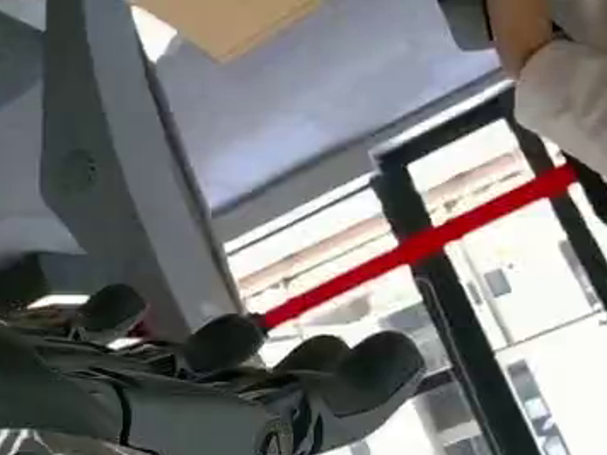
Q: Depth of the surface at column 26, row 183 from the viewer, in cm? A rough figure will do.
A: The surface at column 26, row 183 sits about 251 centimetres away.
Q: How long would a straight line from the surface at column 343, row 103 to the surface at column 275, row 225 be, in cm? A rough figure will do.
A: Straight line: 79 centimetres.
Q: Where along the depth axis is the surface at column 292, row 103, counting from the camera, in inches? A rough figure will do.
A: 111 inches.
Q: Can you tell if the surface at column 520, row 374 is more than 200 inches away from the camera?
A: Nope.
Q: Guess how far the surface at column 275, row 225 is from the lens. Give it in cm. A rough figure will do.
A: Approximately 356 centimetres.
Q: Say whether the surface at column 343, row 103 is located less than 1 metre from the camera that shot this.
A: Nope.
